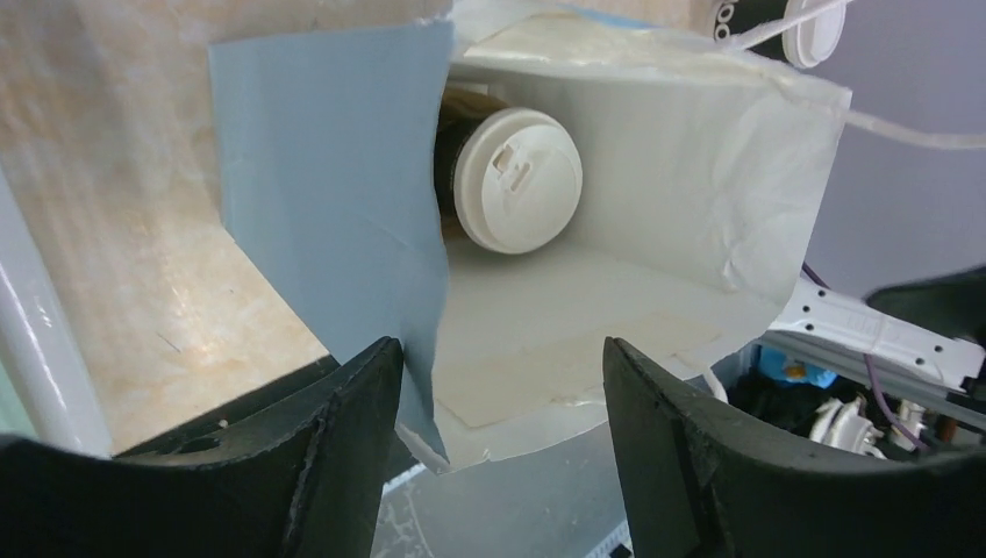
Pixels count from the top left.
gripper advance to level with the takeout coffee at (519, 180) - 15.7 centimetres
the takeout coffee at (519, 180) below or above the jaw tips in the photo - above
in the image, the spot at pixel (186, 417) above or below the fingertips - below
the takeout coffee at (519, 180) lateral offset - 1.0 centimetres right
